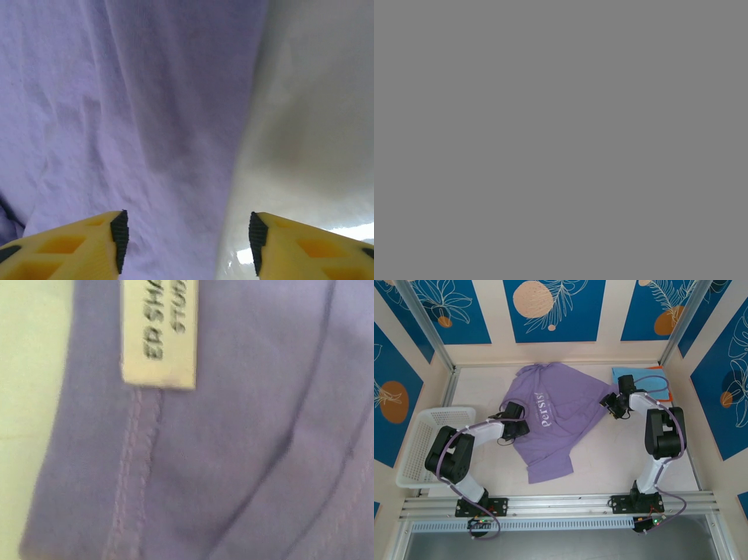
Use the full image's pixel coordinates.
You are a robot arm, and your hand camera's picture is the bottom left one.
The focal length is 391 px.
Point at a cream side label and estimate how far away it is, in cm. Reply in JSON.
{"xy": [158, 312], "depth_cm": 8.8}
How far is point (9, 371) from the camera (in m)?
0.085
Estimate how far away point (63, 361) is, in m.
0.086
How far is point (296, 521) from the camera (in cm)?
9.8
